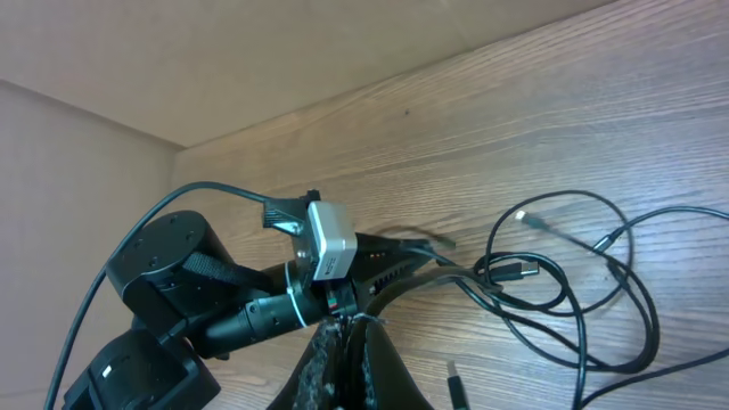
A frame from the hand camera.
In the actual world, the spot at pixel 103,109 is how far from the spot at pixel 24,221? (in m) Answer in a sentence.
The actual distance between the spot at pixel 103,109 and the spot at pixel 24,221 is close to 0.29 m.
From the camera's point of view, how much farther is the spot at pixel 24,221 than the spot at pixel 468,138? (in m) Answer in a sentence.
The distance from the camera to the spot at pixel 24,221 exceeds that to the spot at pixel 468,138 by 0.25 m.
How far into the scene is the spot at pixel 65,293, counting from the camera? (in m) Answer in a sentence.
The camera sees the spot at pixel 65,293 at a depth of 0.84 m.
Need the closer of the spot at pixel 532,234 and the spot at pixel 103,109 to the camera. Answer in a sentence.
Looking at the spot at pixel 532,234 and the spot at pixel 103,109, what sits nearer the lens is the spot at pixel 532,234.
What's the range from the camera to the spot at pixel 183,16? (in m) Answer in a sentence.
Looking through the camera, the spot at pixel 183,16 is about 0.53 m away.
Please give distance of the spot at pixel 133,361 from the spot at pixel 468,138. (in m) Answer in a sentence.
The real-world distance between the spot at pixel 133,361 and the spot at pixel 468,138 is approximately 0.48 m.
